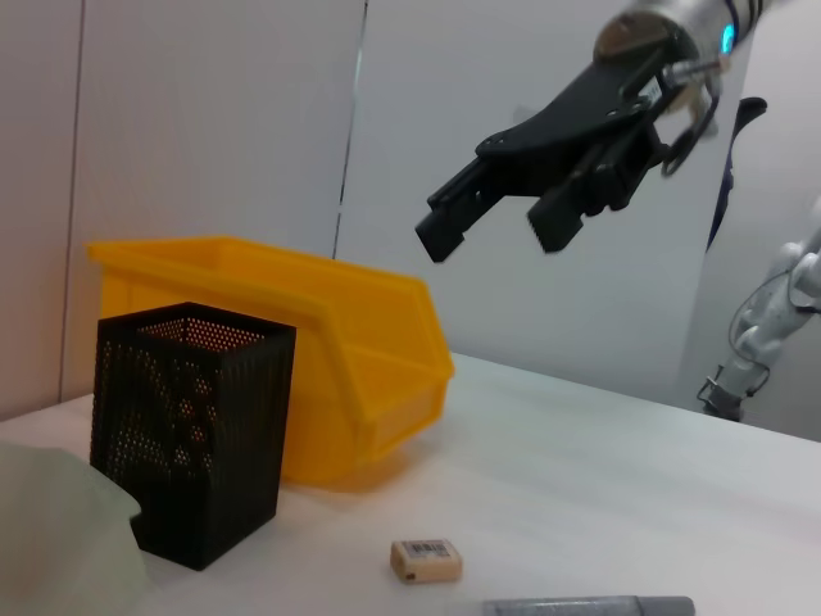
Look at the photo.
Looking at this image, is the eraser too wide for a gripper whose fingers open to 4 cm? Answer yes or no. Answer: no
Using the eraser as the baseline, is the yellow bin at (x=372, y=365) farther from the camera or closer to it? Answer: farther
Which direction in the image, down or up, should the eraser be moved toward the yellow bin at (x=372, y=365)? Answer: up
